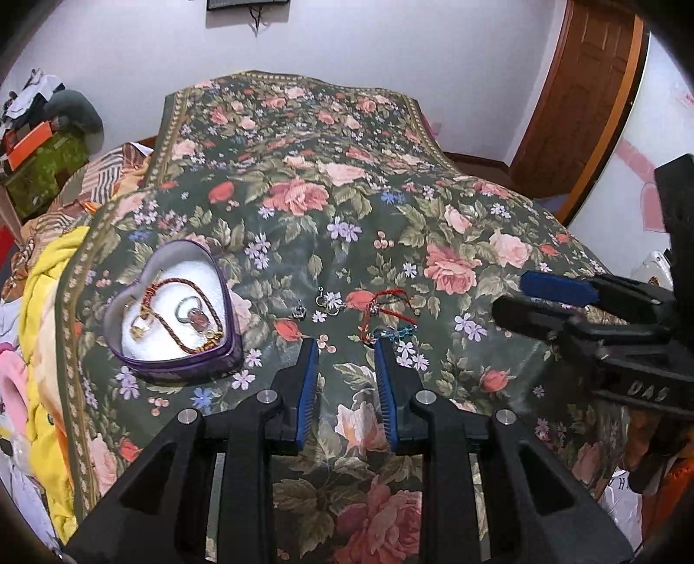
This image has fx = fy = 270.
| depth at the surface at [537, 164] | 1509 mm |
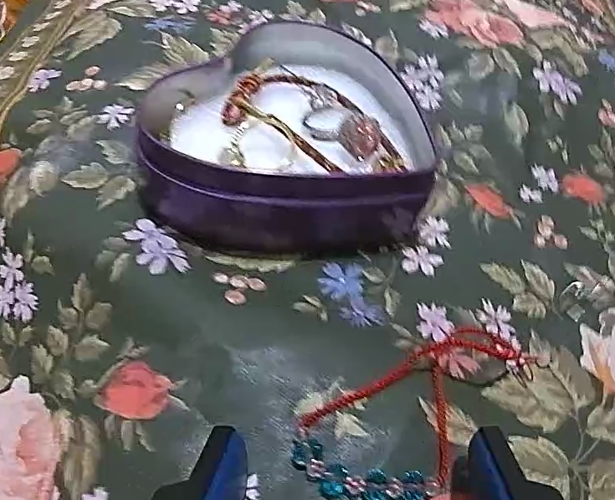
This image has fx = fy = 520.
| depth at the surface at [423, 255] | 175 mm |
